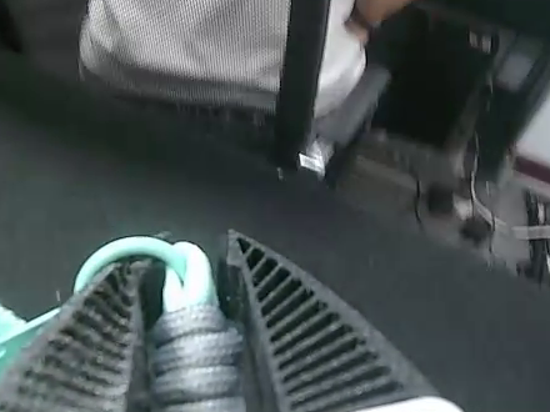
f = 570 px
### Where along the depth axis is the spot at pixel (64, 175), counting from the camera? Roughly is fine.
Roughly 38 centimeters.

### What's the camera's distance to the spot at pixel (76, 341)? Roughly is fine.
Roughly 9 centimeters.

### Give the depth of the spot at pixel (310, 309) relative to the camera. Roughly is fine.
Roughly 10 centimeters.

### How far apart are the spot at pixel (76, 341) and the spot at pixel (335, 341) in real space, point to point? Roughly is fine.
Roughly 4 centimeters.

